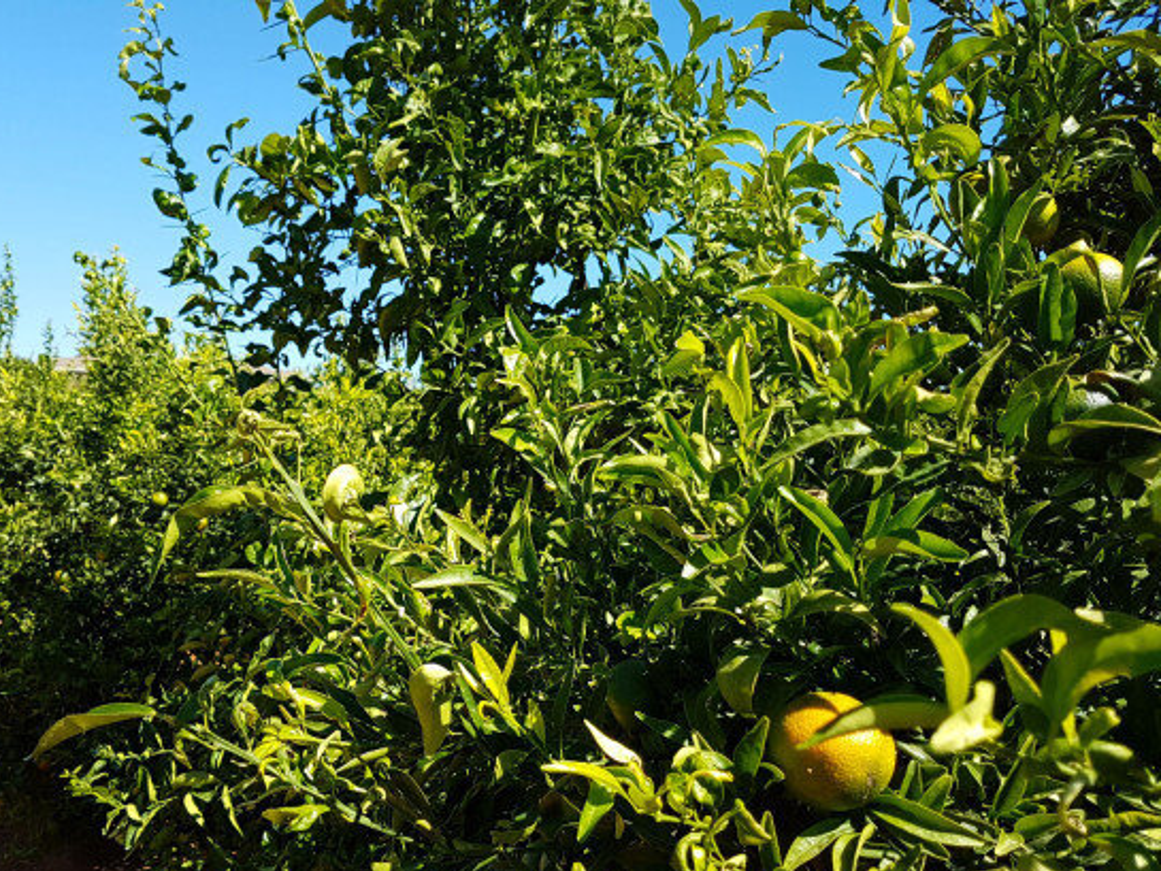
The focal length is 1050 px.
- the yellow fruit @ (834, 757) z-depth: 58.6 centimetres.
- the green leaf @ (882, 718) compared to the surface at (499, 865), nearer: The green leaf @ (882, 718).
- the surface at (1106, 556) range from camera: 66.1 centimetres.
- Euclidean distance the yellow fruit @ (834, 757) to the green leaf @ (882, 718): 14.5 centimetres.
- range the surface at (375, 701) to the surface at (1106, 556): 50.6 centimetres.
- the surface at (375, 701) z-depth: 79.3 centimetres.
